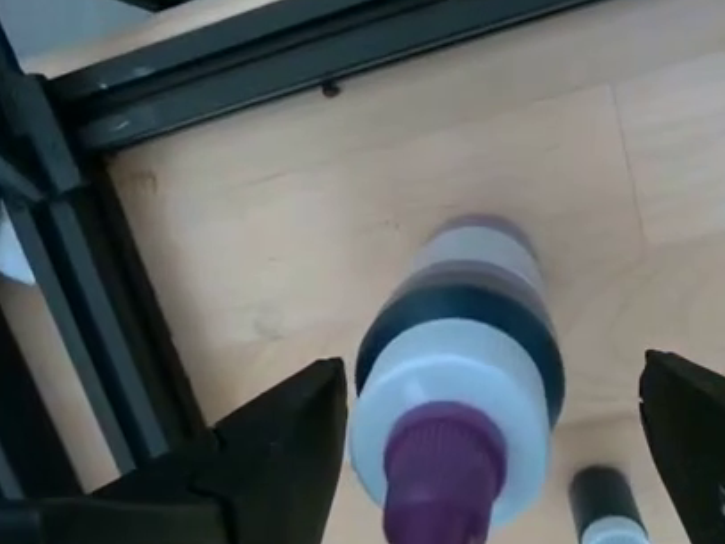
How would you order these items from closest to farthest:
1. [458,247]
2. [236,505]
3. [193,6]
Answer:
[236,505]
[458,247]
[193,6]

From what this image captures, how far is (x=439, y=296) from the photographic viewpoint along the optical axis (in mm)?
90

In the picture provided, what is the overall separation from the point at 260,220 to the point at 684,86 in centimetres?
12.1

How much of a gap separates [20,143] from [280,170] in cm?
6.3

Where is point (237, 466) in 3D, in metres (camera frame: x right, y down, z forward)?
(-0.014, 0.022, 0.067)

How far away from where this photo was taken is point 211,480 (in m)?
0.064

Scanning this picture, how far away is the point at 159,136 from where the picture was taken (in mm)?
170

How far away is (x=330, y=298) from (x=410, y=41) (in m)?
0.076

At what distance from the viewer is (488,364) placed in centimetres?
7.3

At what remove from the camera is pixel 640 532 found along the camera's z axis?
142mm

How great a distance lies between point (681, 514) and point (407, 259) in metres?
0.097

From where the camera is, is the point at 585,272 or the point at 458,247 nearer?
the point at 458,247

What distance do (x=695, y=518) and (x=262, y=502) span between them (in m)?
0.064

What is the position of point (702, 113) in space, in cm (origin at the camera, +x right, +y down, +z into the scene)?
(8.7, -4.0, 13.6)

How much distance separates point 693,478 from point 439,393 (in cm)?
4.3

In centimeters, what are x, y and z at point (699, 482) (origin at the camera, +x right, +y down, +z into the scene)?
(5.0, 3.1, 8.0)

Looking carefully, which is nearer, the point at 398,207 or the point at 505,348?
the point at 505,348

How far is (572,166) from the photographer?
0.485 feet

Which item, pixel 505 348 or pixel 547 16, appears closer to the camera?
pixel 505 348

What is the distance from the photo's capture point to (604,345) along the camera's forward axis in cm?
15.8

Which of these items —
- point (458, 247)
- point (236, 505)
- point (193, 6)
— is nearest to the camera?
point (236, 505)

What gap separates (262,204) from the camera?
0.172 m

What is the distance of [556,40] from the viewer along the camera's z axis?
141 millimetres
